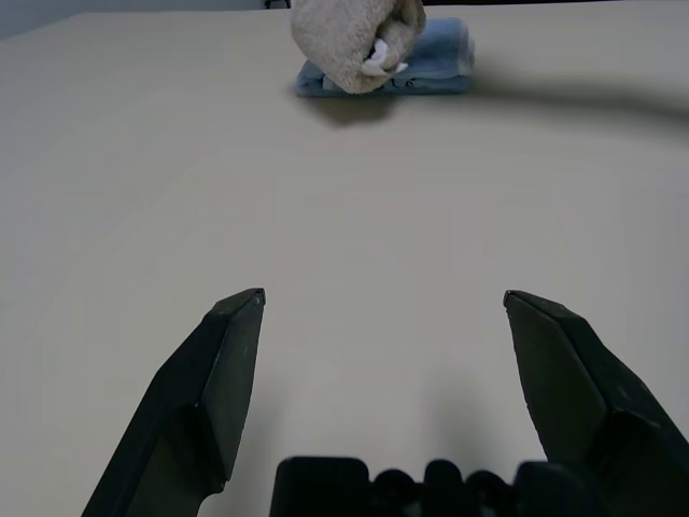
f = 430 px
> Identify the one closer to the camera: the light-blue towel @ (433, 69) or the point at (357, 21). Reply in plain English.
Measured from the camera, the closer of the light-blue towel @ (433, 69) and the point at (357, 21) is the point at (357, 21).
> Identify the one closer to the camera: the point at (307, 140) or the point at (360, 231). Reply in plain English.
Measured from the camera, the closer of the point at (307, 140) and the point at (360, 231) is the point at (360, 231).
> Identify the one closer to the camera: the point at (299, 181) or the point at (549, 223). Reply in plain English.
Measured from the camera, the closer of the point at (299, 181) and the point at (549, 223) is the point at (549, 223).
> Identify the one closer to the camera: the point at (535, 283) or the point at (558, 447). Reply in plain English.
Measured from the camera, the closer of the point at (535, 283) and the point at (558, 447) is the point at (558, 447).
